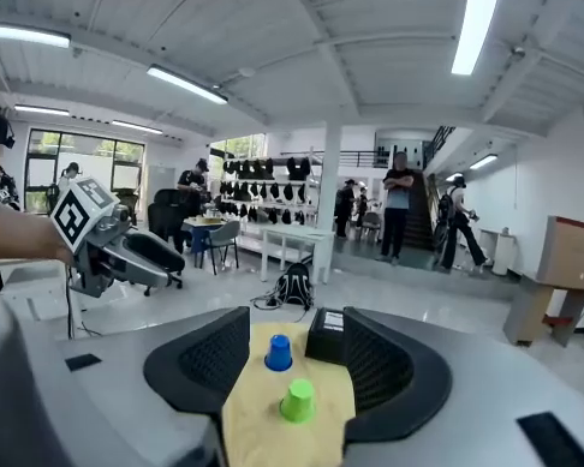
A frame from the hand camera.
(1) how far away is the spot at pixel <421, 286> from the spot at pixel <395, 177>
I need it in feet. Tell me briefly.
Solution: Approximately 5.8 ft.
(2) i need the depth for the spot at pixel <395, 177>
I need it in feet. Tell me briefly.
Solution: That's 8.2 ft.
(3) how far away is the spot at pixel <399, 103> from the camera in this shot
I need it in feet. Tell me briefly.
Solution: It's about 7.2 ft away.
